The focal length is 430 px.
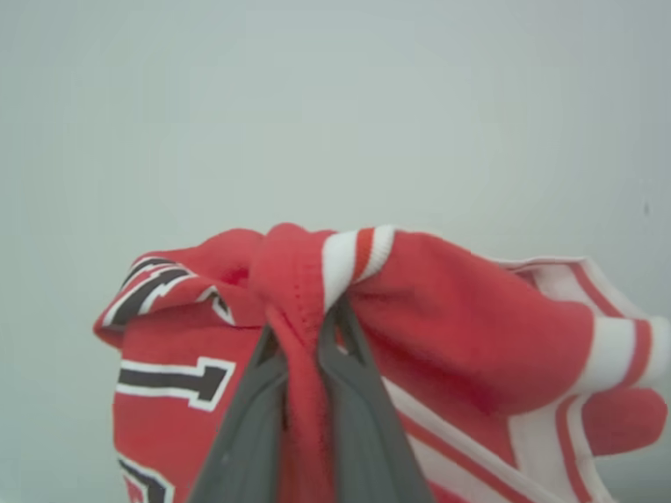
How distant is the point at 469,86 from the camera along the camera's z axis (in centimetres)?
40.6

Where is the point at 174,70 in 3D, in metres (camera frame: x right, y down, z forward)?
(-0.163, -0.184, 0.435)

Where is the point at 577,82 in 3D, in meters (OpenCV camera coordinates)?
(0.210, -0.147, 0.393)

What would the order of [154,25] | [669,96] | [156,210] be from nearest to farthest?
[669,96]
[154,25]
[156,210]

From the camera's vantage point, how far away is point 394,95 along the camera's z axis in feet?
1.365

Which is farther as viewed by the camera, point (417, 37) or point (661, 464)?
point (661, 464)

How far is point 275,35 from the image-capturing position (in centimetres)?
41.5

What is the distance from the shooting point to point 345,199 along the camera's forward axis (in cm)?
44.7

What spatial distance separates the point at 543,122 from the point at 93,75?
17.75 inches

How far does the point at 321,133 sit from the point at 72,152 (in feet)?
0.947

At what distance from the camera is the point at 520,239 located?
43.5cm

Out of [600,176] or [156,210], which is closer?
[600,176]

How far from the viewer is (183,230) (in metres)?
0.479

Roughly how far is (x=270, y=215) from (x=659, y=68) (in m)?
0.372

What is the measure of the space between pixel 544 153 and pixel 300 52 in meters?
0.245

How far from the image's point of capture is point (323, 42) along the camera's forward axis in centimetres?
41.2

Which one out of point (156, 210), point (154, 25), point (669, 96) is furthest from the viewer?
point (156, 210)

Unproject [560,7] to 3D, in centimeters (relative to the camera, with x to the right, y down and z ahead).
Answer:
(18.8, -20.4, 38.0)

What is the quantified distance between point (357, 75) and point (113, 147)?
0.275 meters

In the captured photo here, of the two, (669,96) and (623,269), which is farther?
(623,269)

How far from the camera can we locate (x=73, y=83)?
1.475 ft

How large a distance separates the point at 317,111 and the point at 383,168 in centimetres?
8.5

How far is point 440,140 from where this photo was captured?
42.1cm
